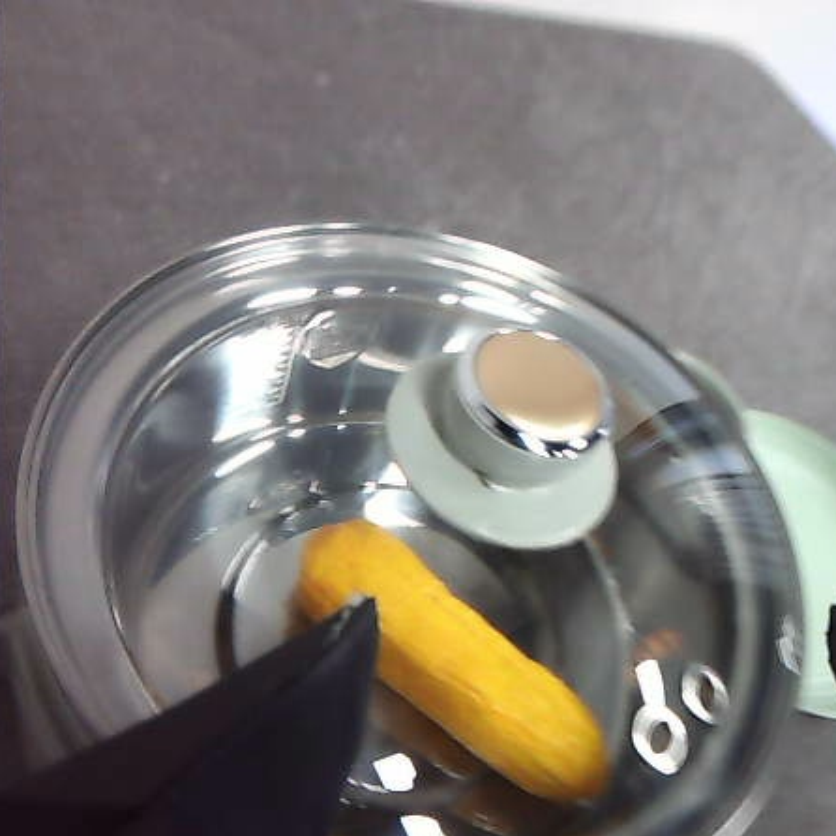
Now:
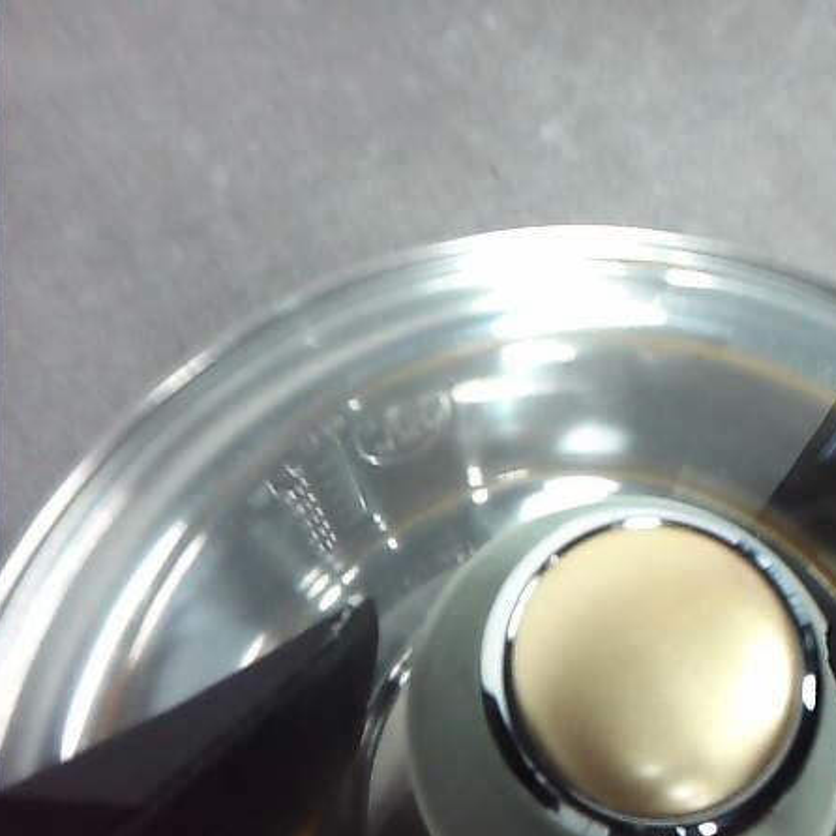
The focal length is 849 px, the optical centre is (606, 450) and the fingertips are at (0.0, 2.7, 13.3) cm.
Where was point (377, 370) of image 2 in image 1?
[359, 292]
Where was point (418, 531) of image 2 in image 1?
[308, 437]
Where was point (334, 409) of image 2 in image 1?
[318, 308]
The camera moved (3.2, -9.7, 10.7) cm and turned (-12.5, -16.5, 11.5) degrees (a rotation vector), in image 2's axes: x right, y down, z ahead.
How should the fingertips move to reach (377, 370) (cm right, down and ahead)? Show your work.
Same point in image 1: (359, 292)
Lens distortion: small
With the camera's turn undone = (359, 292) rotated by (12.5, 16.5, -11.5) degrees = (557, 132)
Parallax in y = 132 - 370 = -238 px
Pixels from centre = 132 - 450 = -318 px
Depth = (focal length × move down - pixels from centre × move ahead) / parallax = (849 × (-9.7) - (-318) × 10.7) / (-238) = (-8235.3 - (-3402.6)) / (-238) = -4832.7 / (-238) = 20.3 cm
Right of the camera = (x - centre x) × depth / focal length = (377 - 606) × 20.3 / 849 = -5.5 cm
Down from the camera = (y - centre y) × depth / focal length = (370 - 450) × 20.3 / 849 = -1.9 cm
Offset = (right, down, depth) - fingertips = (-5.5, -1.9, 20.3) - (0.0, 2.7, 13.3) = (-5.5, -4.6, 7.0) cm
Is that point where the fingertips would close? no
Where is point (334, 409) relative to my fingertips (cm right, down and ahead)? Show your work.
Same point in image 1: (318, 308)
Lens distortion: small
With the camera's turn undone = (318, 308) rotated by (12.5, 16.5, -11.5) degrees = (523, 159)
Parallax in y = 159 - 409 = -250 px
Pixels from centre = 159 - 450 = -291 px
Depth = (focal length × move down - pixels from centre × move ahead) / parallax = (849 × (-9.7) - (-291) × 10.7) / (-250) = (-8235.3 - (-3113.7)) / (-250) = -5121.6 / (-250) = 20.5 cm
Right of the camera = (x - centre x) × depth / focal length = (334 - 606) × 20.5 / 849 = -6.6 cm
Down from the camera = (y - centre y) × depth / focal length = (409 - 450) × 20.5 / 849 = -1.0 cm
Offset = (right, down, depth) - fingertips = (-6.6, -1.0, 20.5) - (0.0, 2.7, 13.3) = (-6.6, -3.7, 7.2) cm
Is that point where the fingertips would close? no
